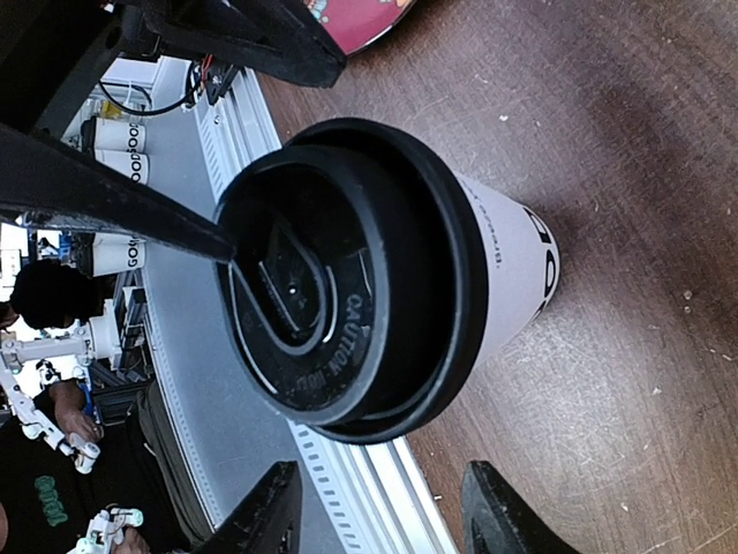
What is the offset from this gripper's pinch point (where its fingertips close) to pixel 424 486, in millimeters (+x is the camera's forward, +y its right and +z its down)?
(138, 31, 85)

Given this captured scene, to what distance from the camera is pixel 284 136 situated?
30.8cm

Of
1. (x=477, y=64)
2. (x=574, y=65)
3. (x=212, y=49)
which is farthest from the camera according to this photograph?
(x=477, y=64)

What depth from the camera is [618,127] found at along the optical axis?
0.464ft

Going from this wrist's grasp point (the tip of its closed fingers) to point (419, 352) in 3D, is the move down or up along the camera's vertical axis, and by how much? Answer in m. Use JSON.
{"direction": "up", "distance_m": 0.039}

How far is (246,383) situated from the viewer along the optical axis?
0.380m

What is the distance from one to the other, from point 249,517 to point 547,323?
0.154m

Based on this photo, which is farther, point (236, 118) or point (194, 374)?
point (194, 374)

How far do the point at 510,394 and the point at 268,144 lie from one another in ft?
0.913

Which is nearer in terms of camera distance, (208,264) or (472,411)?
(472,411)

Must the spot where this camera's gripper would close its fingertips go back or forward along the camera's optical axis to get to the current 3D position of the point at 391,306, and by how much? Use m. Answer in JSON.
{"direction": "back", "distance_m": 0.019}

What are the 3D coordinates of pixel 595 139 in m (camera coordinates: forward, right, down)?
(0.150, 0.099, -0.061)

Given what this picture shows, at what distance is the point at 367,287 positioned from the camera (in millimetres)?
80

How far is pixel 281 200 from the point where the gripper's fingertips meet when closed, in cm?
7.8

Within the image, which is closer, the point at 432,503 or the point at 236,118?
the point at 432,503

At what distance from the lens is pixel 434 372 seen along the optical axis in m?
0.082

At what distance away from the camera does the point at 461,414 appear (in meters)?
0.209

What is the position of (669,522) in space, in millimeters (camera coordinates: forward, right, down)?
(125, 143, 120)

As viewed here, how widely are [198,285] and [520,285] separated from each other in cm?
42.5

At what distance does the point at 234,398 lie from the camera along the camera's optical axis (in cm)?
40.4

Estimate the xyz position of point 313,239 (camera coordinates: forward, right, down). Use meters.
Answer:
(0.092, -0.015, -0.008)

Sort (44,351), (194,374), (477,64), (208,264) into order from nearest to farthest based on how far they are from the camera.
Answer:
(477,64)
(208,264)
(194,374)
(44,351)

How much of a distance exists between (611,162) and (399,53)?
0.147 meters

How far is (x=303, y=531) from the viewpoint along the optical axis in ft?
1.102

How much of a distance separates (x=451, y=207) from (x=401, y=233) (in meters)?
0.012

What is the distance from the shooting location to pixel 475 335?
0.080m

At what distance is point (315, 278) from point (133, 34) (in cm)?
41.2
